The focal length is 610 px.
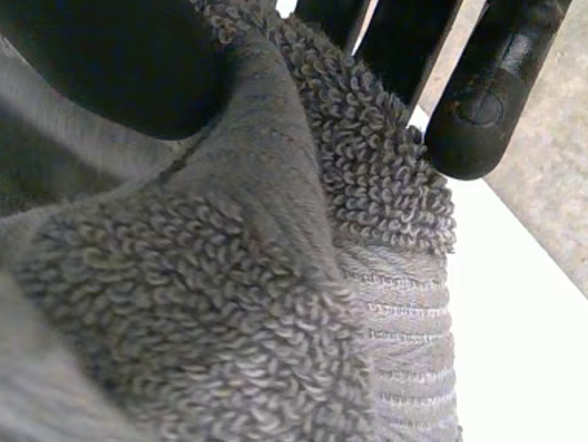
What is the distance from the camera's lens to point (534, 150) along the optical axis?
667mm

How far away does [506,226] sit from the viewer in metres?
0.643

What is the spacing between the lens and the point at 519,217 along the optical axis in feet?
2.249

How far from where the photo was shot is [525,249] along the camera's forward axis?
0.632 m

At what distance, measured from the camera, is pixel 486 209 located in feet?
2.081
